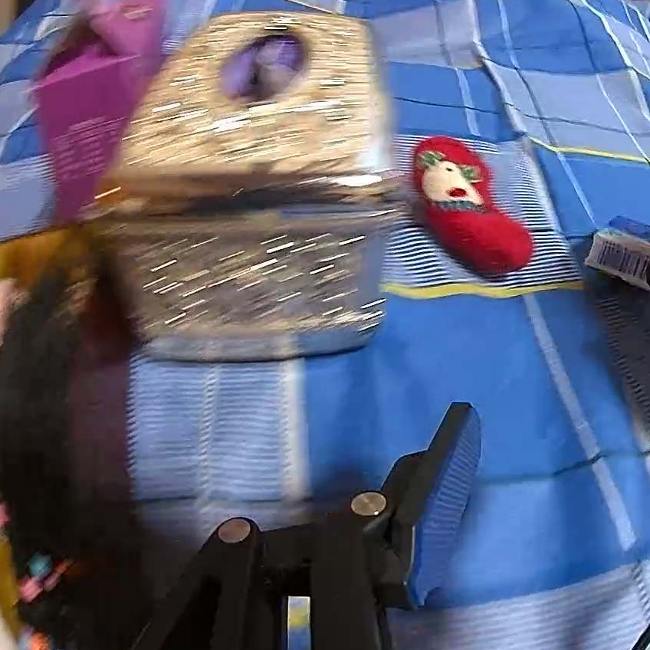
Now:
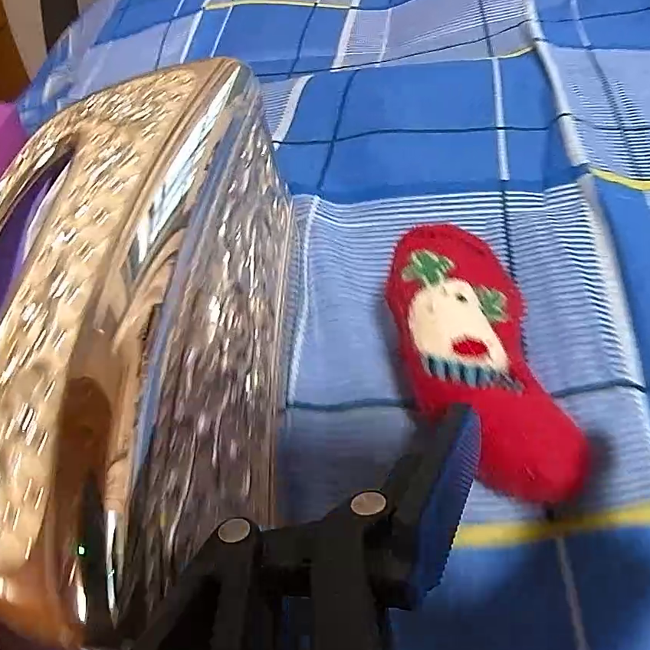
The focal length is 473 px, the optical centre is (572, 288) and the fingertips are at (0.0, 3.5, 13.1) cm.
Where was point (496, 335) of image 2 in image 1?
[473, 188]
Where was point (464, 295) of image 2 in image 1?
[451, 168]
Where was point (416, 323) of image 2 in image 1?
[425, 185]
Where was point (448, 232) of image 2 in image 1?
[440, 140]
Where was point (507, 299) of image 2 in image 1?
[480, 170]
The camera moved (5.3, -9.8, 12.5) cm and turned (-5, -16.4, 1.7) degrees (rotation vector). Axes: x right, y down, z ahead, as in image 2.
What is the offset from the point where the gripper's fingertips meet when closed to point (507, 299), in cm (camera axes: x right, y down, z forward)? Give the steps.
In image 1: (480, 170)
Lens distortion: small
Corrected for the turn = (480, 170) rotated by (5, 16.4, -1.7) degrees = (612, 128)
Shift in y = 128 - 299 = -171 px
Pixels from centre = 128 - 288 = -160 px
Depth = (focal length * move down - pixels from centre * move ahead) / shift = (473 * (-9.8) - (-160) * 12.5) / (-171) = (-4635.4 - (-2000)) / (-171) = -2635.4 / (-171) = 15.4 cm
Right of the camera = (x - centre x) * depth / focal length = (507 - 572) * 15.4 / 473 = -2.1 cm
Down from the camera = (y - centre y) * depth / focal length = (299 - 288) * 15.4 / 473 = 0.4 cm
Offset = (right, down, depth) - fingertips = (-2.1, 0.4, 15.4) - (0.0, 3.5, 13.1) = (-2.1, -3.1, 2.3) cm
Between the fingers? no
